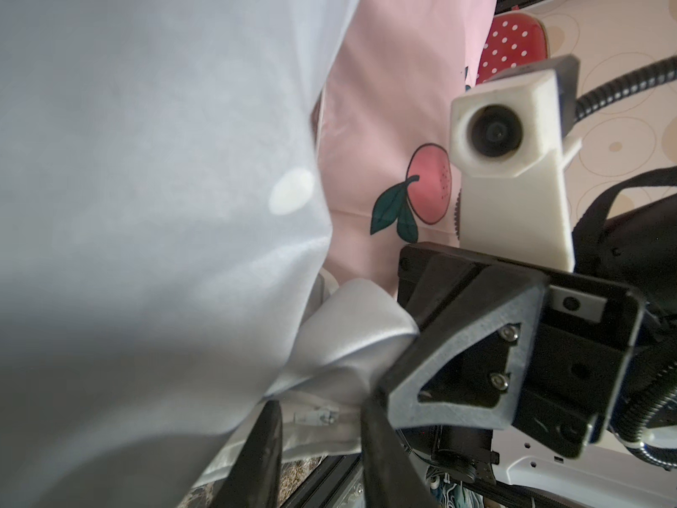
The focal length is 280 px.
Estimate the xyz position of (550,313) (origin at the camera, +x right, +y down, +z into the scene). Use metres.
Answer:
(0.095, 0.025, 0.134)

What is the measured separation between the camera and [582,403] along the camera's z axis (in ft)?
0.411

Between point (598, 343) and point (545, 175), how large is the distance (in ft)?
0.217

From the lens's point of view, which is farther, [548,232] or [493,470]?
[493,470]

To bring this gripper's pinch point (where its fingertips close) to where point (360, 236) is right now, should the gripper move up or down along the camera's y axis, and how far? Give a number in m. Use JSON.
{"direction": "up", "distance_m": 0.060}

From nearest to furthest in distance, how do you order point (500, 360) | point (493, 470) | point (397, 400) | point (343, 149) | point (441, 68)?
point (397, 400) < point (500, 360) < point (343, 149) < point (441, 68) < point (493, 470)

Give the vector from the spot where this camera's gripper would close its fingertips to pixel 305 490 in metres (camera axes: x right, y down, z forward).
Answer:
(-0.028, 0.169, 0.185)

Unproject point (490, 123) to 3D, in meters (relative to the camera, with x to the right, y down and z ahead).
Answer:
(0.060, -0.049, 0.117)

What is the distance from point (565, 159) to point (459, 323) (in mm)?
78

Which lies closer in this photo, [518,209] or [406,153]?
[518,209]

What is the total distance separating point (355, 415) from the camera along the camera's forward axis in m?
0.097

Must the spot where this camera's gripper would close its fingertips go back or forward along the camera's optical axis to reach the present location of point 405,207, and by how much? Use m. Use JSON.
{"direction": "forward", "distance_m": 0.094}

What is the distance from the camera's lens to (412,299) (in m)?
0.130

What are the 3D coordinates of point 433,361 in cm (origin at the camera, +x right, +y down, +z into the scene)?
(3.3, 3.5, 10.3)

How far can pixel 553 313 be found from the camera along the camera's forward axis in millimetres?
133

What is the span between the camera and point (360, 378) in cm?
9.7

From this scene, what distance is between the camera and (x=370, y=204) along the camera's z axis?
179 millimetres

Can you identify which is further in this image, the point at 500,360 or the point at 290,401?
the point at 500,360

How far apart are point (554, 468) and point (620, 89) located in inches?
15.29

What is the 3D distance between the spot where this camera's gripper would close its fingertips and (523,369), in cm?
9.2

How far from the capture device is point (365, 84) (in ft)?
0.567

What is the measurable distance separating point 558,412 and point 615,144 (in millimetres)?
679

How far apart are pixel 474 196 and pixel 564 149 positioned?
0.037m

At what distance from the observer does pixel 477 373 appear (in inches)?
5.22

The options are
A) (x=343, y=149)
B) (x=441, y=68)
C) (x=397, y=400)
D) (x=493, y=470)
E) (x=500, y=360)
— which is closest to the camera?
(x=397, y=400)

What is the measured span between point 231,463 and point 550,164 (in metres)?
0.161

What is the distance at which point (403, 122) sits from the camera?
0.187 metres
